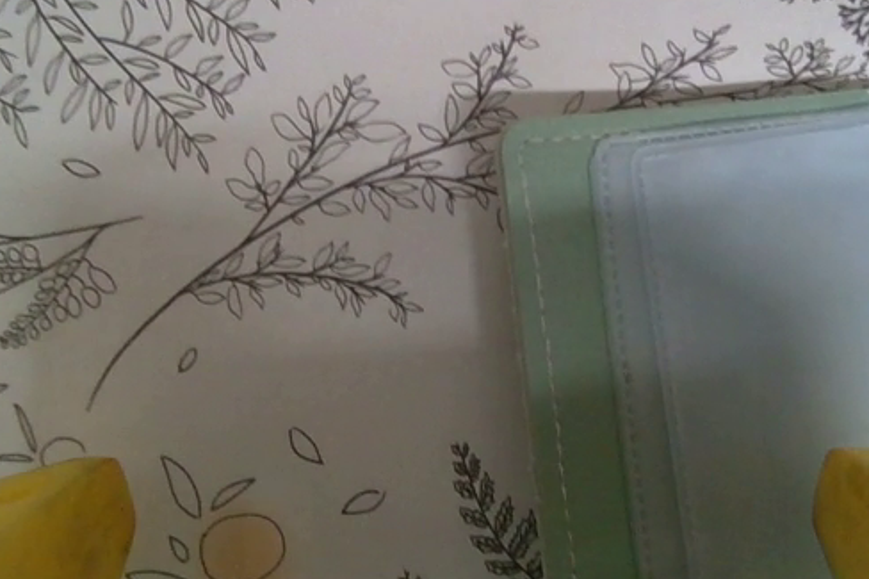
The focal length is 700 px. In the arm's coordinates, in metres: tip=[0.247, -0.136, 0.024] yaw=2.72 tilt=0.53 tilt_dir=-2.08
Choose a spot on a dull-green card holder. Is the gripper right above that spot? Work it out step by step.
Dull-green card holder: pixel (602, 563)
Spot straight below the gripper: (468, 462)
Gap right in the picture ~ 0.019 m
Gap up in the picture ~ -0.013 m
Picture right, in the arm's axes = (cos(yaw), sin(yaw)) = (cos(2.72), sin(2.72)) = (-0.912, 0.409)
Picture up, in the arm's axes = (-sin(yaw), cos(yaw)) = (-0.409, -0.912)
Move = gap right * picture right + gap up * picture up = 0.019 * (-0.912, 0.409) + (-0.013) * (-0.409, -0.912) = (-0.012, 0.020) m
Goal = tip + move = (0.247, -0.136) + (-0.012, 0.020) = (0.235, -0.116) m
Length of the move = sqrt((-0.012)**2 + 0.020**2) = 0.023 m
Lined up (within 0.02 m)? 0.023 >= 0.02, so no
